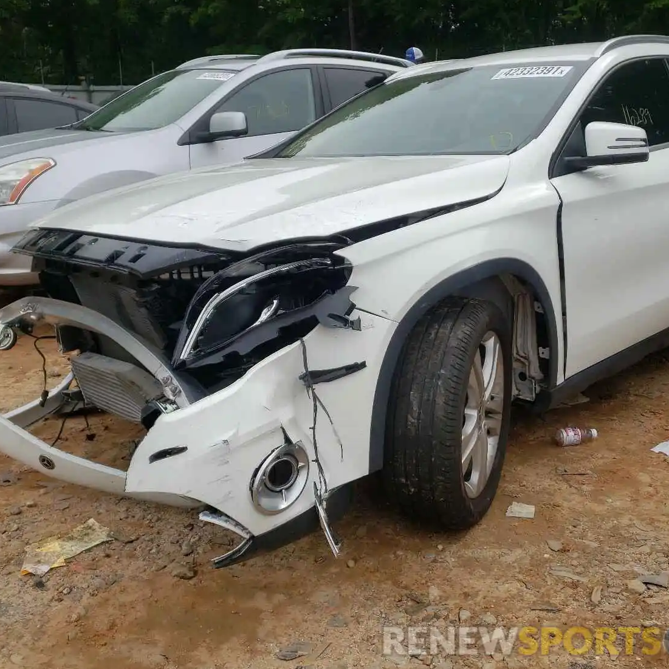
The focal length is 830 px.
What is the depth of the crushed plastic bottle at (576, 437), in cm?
371.9
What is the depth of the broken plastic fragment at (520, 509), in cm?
308.4
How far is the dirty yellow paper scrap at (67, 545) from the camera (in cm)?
289.3
